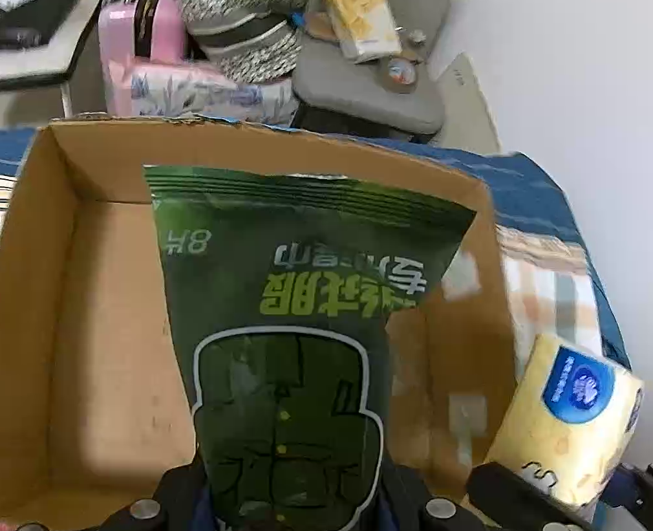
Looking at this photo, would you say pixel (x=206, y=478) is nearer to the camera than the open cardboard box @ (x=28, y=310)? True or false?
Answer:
true
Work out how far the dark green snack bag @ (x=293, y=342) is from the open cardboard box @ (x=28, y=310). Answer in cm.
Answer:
Just about 22.8 cm.
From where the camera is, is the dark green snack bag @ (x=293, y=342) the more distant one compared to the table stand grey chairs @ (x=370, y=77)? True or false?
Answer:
false
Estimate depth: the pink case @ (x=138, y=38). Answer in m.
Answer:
I'd estimate 0.757 m.
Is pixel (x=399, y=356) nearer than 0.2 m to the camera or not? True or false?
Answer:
false
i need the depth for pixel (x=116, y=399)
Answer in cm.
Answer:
The depth is 24.6 cm.
